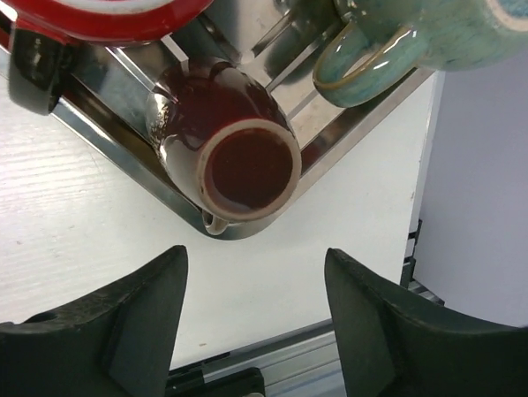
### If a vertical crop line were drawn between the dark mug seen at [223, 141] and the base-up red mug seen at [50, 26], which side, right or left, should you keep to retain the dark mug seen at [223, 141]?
right

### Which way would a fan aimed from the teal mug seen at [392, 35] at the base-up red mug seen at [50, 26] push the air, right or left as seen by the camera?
left

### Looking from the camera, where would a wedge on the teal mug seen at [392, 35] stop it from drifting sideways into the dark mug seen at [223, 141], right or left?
left

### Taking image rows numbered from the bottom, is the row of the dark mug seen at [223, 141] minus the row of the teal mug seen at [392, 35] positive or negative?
negative

